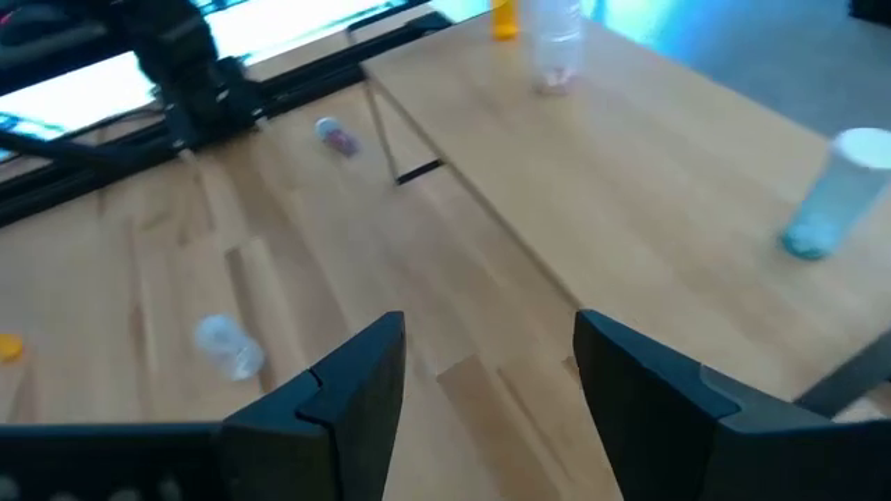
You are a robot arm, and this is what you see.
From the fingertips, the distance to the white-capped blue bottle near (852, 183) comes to 18cm.
